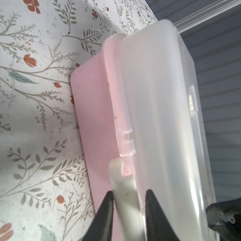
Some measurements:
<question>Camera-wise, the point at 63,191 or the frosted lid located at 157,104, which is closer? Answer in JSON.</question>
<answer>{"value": "frosted lid located at 157,104"}</answer>
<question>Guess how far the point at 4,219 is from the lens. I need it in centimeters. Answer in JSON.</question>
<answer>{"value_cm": 11.0}</answer>
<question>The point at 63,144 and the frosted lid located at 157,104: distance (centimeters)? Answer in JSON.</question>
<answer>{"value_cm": 11.1}</answer>
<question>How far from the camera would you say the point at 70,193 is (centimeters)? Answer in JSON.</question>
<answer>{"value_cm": 15.5}</answer>
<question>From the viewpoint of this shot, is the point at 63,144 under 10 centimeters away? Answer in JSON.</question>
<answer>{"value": false}</answer>
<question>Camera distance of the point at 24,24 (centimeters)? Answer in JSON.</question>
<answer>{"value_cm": 14.1}</answer>
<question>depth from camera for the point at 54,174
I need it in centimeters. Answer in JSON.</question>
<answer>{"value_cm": 14.4}</answer>
